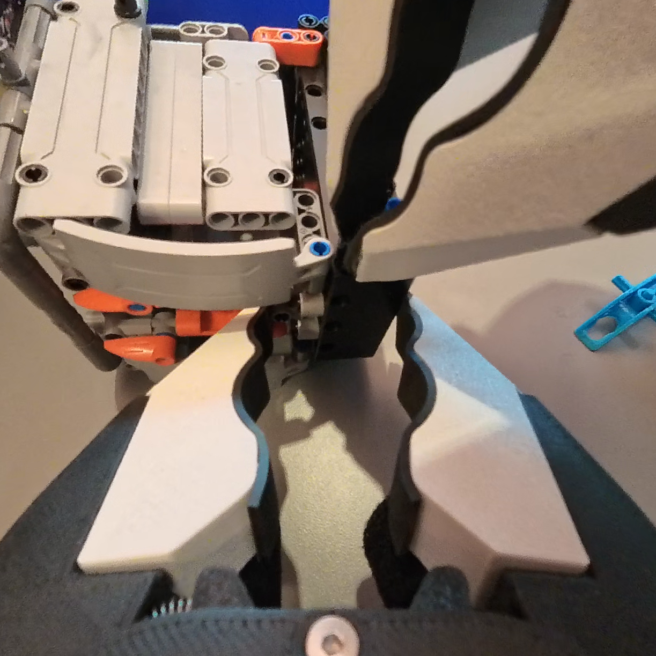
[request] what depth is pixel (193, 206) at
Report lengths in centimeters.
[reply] about 11.0cm
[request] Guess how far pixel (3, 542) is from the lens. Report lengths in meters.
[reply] about 0.063m
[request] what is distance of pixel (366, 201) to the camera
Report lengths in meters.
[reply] about 0.096m
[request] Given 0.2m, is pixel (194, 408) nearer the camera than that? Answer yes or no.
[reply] yes
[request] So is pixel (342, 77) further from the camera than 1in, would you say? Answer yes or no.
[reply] yes
